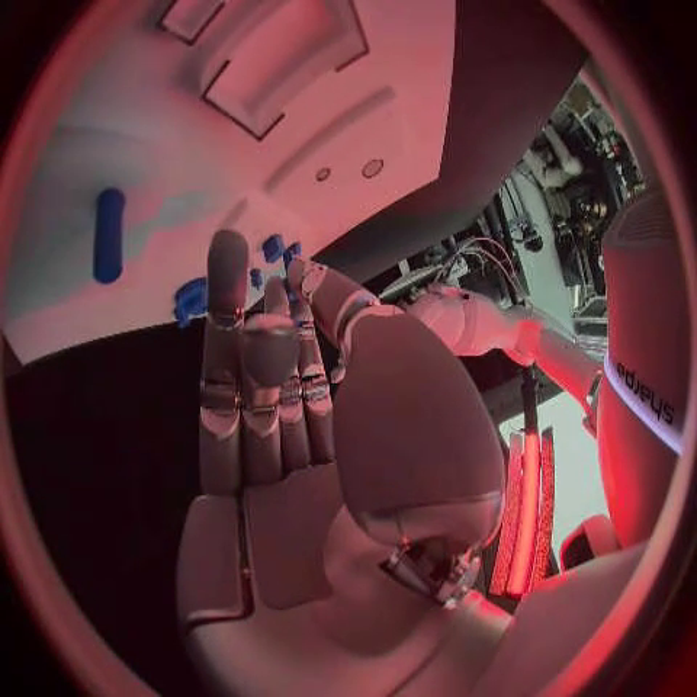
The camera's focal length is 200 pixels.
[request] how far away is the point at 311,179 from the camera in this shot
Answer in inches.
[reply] 5.6
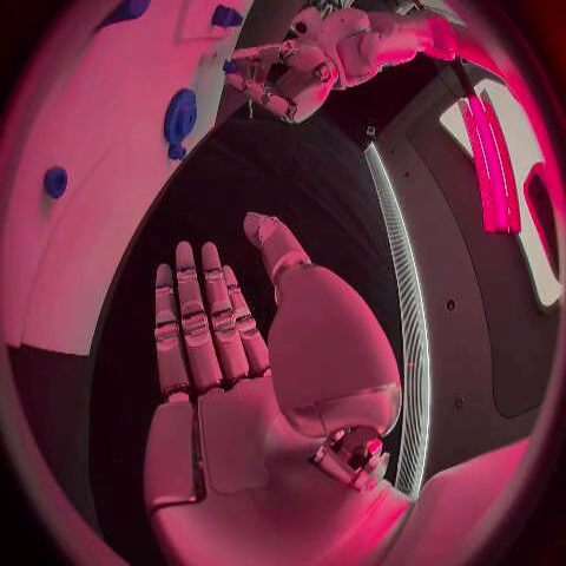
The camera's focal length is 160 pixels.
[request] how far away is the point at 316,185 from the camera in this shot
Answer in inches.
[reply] 41.8
